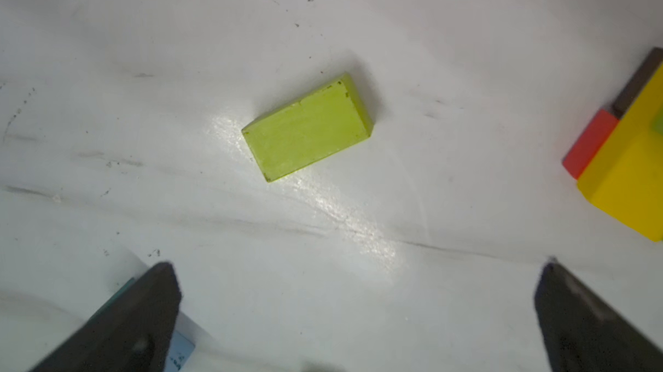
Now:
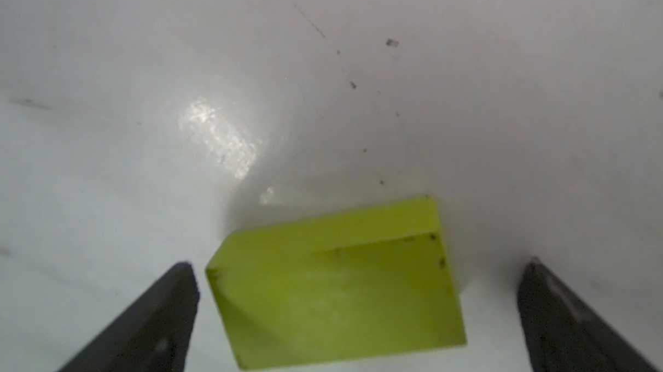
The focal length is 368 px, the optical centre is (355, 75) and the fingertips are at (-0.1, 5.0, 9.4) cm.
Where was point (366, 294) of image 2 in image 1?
[317, 122]
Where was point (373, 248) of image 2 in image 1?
[315, 96]
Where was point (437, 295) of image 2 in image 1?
[348, 111]
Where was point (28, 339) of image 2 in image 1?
[157, 216]
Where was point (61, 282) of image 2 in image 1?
[171, 173]
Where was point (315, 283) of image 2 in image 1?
[292, 123]
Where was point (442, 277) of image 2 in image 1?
[348, 101]
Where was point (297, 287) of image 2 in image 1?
[285, 127]
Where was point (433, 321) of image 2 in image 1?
[350, 127]
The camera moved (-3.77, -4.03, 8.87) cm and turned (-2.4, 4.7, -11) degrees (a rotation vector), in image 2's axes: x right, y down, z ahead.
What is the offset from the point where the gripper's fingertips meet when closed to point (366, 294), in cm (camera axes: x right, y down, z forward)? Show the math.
In image 1: (317, 122)
Lens distortion: small
With the camera's turn undone = (317, 122) rotated by (2.4, -4.7, 11) degrees = (280, 96)
Disparity in y = 96 − 294 = -198 px
Pixels from centre = 96 − 75 = 21 px
Depth = (focal length × move down − pixels from centre × move ahead) / disparity = (368 × (-4.03) − 21 × 8.87) / (-198) = (-1483.04 − 186.27) / (-198) = -1669.31 / (-198) = 8.4 cm
Right of the camera ≈ 0.3 cm
Down from the camera ≈ 4.7 cm
Offset = (right, down, depth) − fingertips = (0.3, 4.7, 8.4) − (-0.1, 5.0, 9.4) = (0.4, -0.3, -1.0) cm
Would the fingertips close on that exact spot? yes
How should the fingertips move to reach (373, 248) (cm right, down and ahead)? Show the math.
In image 1: (315, 96)
Lens distortion: small
With the camera's turn undone = (315, 96) rotated by (2.4, -4.7, 11) degrees = (283, 70)
Disparity in y = 70 − 248 = -178 px
Pixels from centre = 70 − 75 = -5 px
Depth = (focal length × move down − pixels from centre × move ahead) / disparity = (368 × (-4.03) − (-5) × 8.87) / (-178) = (-1483.04 − (-44.35)) / (-178) = -1438.69 / (-178) = 8.1 cm
Right of the camera ≈ 0.4 cm
Down from the camera ≈ 3.6 cm
Offset = (right, down, depth) − fingertips = (0.4, 3.6, 8.1) − (-0.1, 5.0, 9.4) = (0.5, -1.4, -1.3) cm
Would the fingertips close on that exact spot? no
